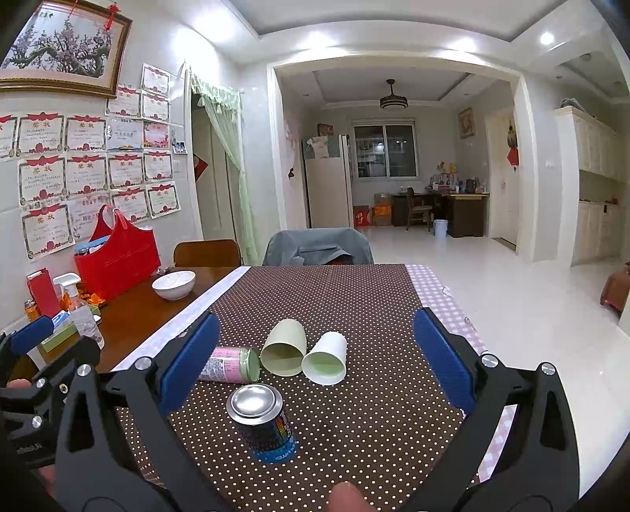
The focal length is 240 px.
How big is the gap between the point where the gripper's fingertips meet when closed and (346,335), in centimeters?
38.7

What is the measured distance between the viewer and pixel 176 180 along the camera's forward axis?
1.36 metres

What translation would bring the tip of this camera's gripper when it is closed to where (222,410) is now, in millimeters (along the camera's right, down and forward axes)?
(-145, 219, 158)

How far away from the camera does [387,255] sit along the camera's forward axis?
119.18 inches

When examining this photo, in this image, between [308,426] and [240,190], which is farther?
[240,190]

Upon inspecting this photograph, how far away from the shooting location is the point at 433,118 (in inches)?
162.66

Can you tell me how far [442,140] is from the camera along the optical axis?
422.7 cm

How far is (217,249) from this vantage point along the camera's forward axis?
1.13 metres

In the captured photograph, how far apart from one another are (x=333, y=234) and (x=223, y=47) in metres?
2.18

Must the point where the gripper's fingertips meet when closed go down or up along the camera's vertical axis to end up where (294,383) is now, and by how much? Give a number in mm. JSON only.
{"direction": "down", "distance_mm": 195}

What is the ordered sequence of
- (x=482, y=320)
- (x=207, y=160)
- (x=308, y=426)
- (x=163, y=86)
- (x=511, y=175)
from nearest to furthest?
1. (x=308, y=426)
2. (x=163, y=86)
3. (x=482, y=320)
4. (x=207, y=160)
5. (x=511, y=175)

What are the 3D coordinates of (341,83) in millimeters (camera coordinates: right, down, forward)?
(405, -2562, 3275)

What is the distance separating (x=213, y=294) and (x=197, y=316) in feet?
0.43

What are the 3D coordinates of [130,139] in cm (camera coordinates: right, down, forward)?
(-98.9, -55.6, 92.6)

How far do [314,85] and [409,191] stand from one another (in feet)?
8.14

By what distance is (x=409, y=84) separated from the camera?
3177mm

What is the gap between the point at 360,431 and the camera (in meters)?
0.25

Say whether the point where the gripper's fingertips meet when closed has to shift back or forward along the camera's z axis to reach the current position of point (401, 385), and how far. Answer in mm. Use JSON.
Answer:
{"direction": "forward", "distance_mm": 192}

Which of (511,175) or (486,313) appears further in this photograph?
(511,175)

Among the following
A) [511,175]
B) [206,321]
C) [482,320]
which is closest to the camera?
[206,321]

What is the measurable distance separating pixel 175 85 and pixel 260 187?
53.74 inches

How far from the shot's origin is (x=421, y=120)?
4221 mm

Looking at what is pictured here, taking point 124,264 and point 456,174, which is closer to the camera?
point 124,264

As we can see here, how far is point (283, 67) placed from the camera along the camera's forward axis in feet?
6.94

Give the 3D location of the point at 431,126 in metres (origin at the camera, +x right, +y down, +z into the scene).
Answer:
(2.375, -2.421, 4.204)

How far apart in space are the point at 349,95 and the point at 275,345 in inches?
177.49

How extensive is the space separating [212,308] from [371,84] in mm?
4055
